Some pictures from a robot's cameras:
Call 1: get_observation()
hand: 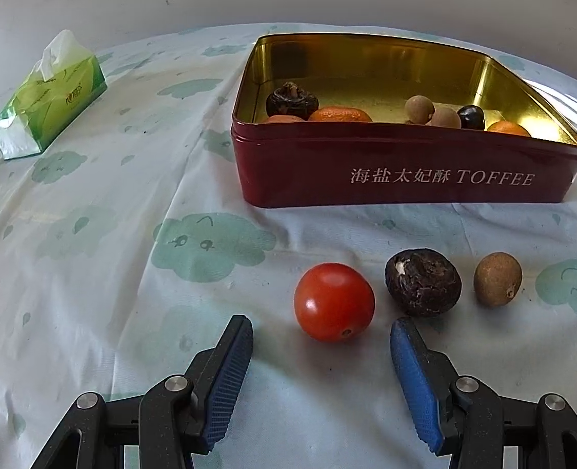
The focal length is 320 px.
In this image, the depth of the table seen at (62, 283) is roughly 15 centimetres.
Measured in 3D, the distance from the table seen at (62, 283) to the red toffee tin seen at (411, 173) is 20 centimetres.
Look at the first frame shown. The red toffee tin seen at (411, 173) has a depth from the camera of 16 centimetres.
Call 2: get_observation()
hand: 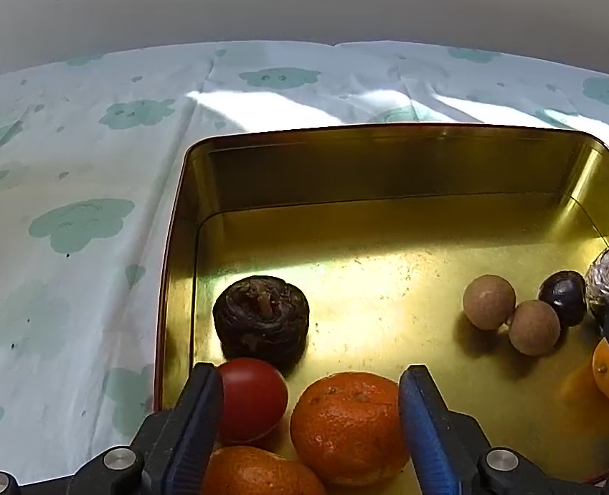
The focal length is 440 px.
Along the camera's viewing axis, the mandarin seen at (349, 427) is 12 centimetres out.
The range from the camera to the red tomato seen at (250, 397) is 14 centimetres.
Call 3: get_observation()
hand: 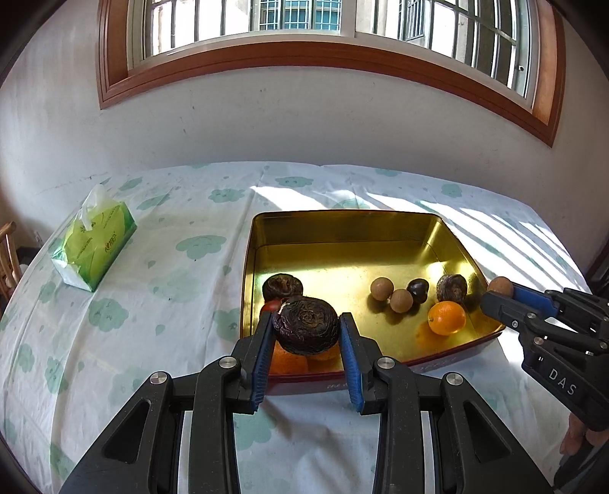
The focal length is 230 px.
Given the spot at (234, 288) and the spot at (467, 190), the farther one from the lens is the spot at (467, 190).
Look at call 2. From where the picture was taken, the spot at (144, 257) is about 22 centimetres away.
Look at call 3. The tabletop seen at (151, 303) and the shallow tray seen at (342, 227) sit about 24 centimetres from each other.
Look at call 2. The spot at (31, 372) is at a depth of 17 centimetres.
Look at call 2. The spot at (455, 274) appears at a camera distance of 21 centimetres.
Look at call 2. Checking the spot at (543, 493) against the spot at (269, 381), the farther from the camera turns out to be the spot at (269, 381).
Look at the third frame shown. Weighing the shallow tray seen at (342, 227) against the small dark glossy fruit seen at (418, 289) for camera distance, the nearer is the small dark glossy fruit.
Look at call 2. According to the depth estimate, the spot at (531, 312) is 17 centimetres from the camera.
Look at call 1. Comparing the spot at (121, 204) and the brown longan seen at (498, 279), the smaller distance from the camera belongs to the brown longan seen at (498, 279).
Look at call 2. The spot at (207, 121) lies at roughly 31 centimetres from the camera.
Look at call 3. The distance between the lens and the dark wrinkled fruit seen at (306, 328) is 11 centimetres.
